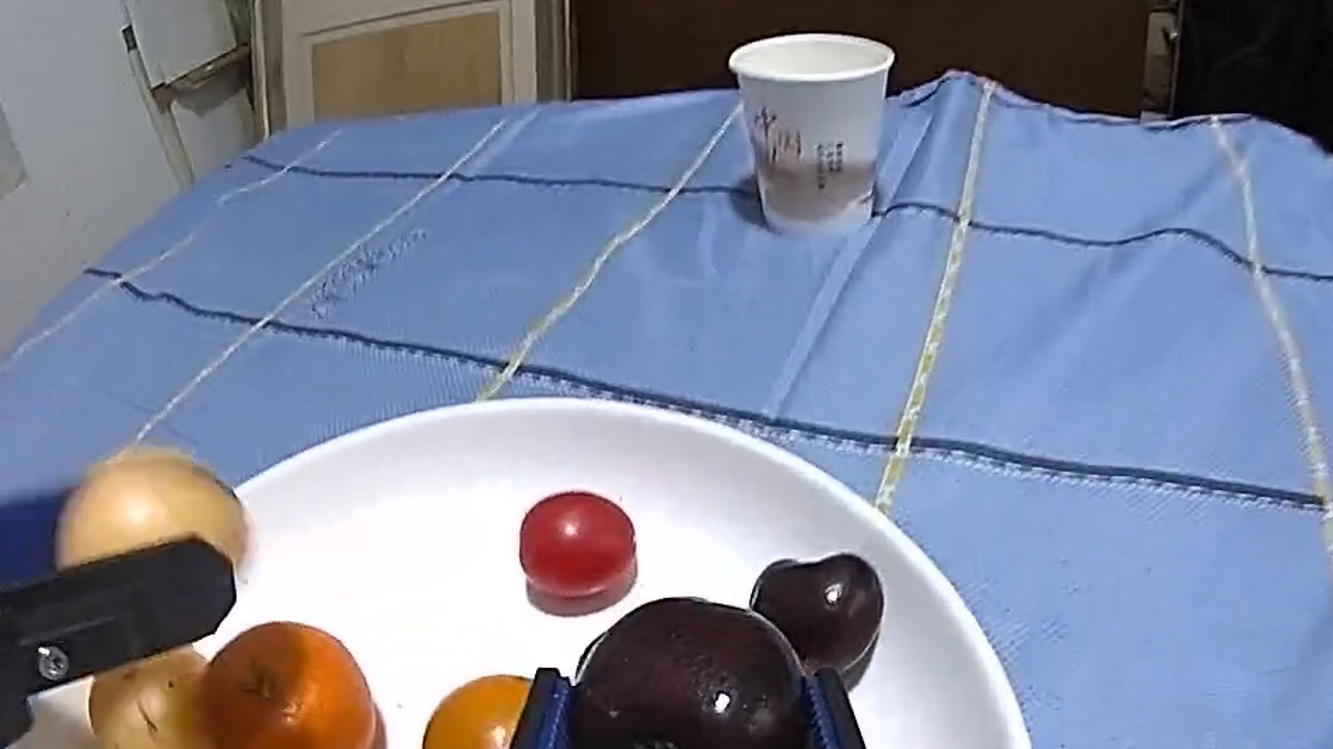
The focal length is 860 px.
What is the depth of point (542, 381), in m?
0.334
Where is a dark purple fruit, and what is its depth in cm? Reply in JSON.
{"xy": [688, 703], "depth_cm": 10.8}
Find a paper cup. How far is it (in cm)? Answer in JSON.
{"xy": [810, 130], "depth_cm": 35.4}
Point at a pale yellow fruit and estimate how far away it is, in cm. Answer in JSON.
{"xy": [150, 506], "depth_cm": 13.8}
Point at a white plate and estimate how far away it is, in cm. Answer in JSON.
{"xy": [403, 487], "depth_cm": 25.3}
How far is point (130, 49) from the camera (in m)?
1.118
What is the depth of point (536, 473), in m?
0.253
